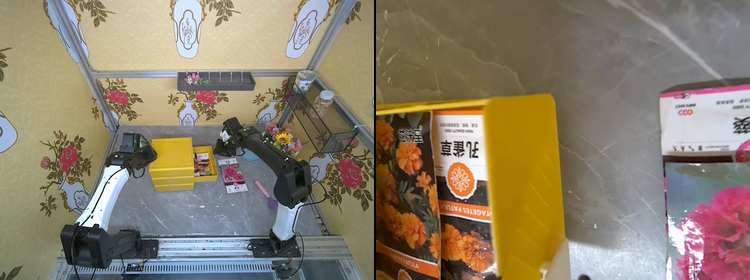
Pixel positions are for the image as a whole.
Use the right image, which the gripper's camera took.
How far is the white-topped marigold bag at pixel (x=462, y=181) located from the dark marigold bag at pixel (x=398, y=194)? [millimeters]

66

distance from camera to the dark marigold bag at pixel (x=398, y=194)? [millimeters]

196

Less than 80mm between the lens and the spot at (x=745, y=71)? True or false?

False

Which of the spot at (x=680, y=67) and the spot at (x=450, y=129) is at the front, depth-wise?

spot at (x=450, y=129)

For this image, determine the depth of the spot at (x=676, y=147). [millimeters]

211

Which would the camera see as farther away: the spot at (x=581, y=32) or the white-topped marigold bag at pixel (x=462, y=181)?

spot at (x=581, y=32)

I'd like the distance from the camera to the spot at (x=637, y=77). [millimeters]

212

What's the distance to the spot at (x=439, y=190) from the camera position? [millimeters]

179

